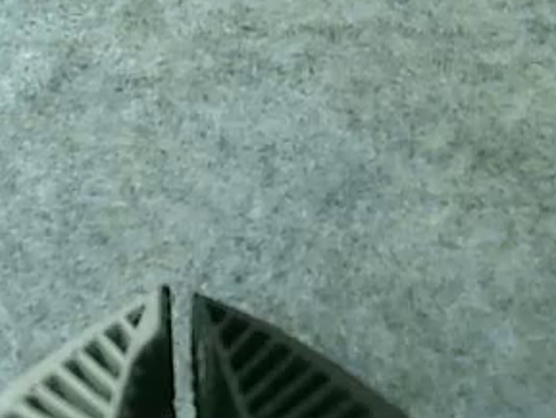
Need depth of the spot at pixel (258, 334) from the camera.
I'd estimate 11.7 cm.
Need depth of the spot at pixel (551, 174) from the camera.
I'd estimate 18.9 cm.
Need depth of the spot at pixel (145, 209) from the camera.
I'd estimate 18.2 cm.
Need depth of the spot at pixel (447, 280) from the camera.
I'd estimate 18.1 cm.
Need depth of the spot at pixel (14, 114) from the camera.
I'd estimate 18.4 cm.
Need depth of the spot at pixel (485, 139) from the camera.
I'd estimate 19.1 cm.
